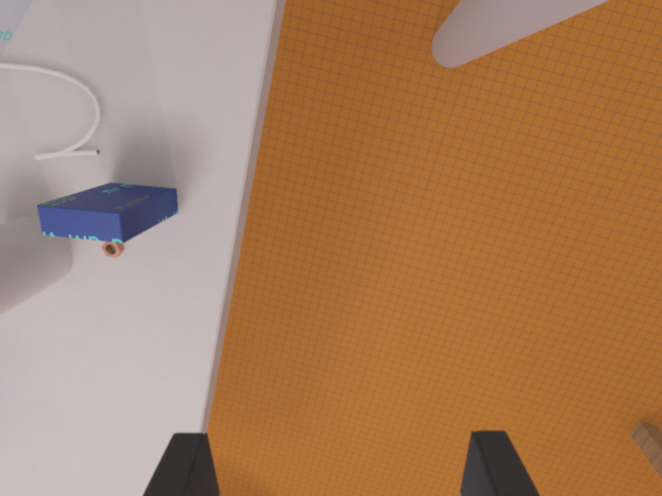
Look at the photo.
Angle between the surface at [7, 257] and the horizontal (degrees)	90
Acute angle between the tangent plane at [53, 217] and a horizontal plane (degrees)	0
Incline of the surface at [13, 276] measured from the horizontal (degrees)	90
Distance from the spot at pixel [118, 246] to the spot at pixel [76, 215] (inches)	3.9
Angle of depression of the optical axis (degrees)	69
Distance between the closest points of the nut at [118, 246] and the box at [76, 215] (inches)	1.2
